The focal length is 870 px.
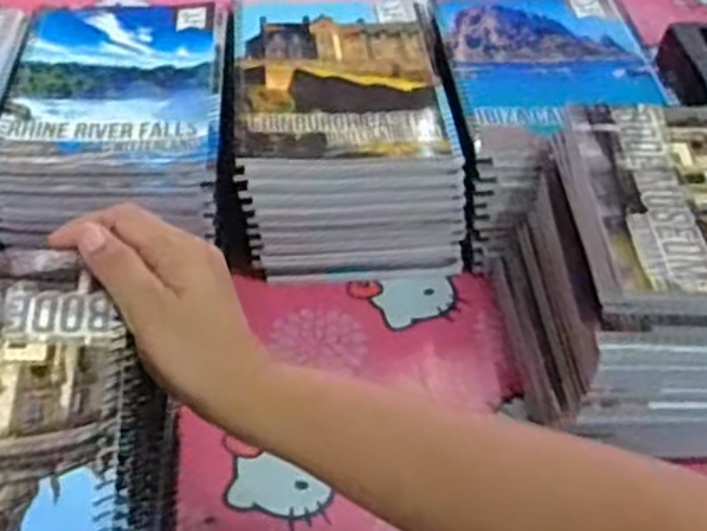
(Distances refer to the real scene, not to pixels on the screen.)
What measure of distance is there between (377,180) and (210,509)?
23.5cm

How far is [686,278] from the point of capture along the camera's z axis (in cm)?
46.5

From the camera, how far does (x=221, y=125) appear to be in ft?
1.951

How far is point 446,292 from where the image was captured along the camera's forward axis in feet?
2.157

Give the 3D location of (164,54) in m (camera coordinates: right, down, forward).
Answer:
(-0.144, -0.160, 0.634)

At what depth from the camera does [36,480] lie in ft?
1.108

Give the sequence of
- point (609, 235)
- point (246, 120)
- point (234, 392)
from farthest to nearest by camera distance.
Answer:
point (246, 120) → point (609, 235) → point (234, 392)

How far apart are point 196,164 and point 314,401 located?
0.793 ft

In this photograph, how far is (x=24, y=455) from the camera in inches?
13.51

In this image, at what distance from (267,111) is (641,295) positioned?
27.5 cm

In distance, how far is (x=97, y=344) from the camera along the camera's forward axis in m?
0.381

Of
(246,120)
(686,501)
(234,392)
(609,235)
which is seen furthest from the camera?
(246,120)

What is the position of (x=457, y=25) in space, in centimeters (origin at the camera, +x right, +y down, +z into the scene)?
(8.1, -19.1, 68.3)

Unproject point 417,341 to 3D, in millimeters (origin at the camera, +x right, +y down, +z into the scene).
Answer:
(43, 52, 634)

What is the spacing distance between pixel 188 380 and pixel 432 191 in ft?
0.911

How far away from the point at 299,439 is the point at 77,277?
128mm

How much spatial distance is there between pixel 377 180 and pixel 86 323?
0.260 meters

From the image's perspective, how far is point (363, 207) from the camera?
61.2 cm

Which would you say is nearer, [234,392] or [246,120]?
[234,392]

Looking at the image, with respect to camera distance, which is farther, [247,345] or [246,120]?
[246,120]

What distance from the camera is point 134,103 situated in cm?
60.0

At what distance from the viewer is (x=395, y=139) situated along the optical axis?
0.588 meters
